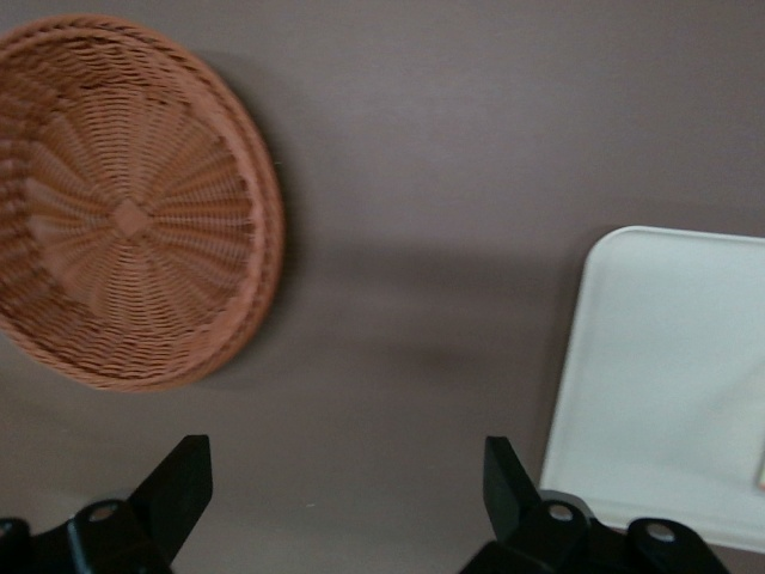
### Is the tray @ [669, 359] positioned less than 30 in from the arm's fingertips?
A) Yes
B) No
A) Yes

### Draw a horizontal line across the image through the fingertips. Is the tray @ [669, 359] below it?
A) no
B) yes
A) no

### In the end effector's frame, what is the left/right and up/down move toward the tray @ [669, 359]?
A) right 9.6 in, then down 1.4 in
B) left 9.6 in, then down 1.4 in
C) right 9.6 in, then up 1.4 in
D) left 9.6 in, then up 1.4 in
A) right 9.6 in, then down 1.4 in

